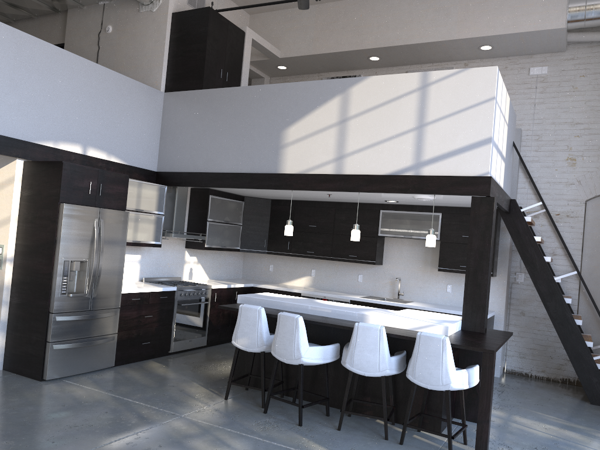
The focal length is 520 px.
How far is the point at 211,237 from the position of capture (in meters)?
7.75

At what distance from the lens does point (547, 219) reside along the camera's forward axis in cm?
730

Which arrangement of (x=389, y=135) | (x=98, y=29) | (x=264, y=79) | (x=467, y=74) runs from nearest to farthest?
(x=467, y=74) < (x=389, y=135) < (x=98, y=29) < (x=264, y=79)

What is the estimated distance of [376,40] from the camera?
25.6 feet

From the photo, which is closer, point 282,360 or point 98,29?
point 282,360

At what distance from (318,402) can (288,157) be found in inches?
113

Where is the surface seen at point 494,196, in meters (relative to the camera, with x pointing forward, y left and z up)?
(5.35, -2.01, 0.38)

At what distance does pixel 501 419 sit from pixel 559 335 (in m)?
1.71

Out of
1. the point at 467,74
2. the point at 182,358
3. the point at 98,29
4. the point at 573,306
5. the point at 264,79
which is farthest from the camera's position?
the point at 264,79

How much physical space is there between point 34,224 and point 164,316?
1.95 meters

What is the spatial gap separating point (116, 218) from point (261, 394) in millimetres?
2492

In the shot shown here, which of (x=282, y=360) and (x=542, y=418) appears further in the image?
(x=542, y=418)

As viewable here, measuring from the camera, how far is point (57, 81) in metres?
5.72

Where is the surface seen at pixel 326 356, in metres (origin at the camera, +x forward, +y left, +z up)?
(4.67, -0.24, -1.11)

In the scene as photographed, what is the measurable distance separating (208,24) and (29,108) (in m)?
2.66

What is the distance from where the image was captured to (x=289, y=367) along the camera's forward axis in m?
5.35

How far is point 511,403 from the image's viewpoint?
230 inches

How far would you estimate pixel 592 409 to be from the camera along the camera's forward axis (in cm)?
586

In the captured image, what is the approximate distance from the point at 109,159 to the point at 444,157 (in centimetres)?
399

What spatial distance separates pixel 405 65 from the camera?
8416 mm

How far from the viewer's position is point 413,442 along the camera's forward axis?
434cm

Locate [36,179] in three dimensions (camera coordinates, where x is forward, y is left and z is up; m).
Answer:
(5.34, 2.71, 0.55)

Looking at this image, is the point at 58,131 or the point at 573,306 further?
the point at 573,306
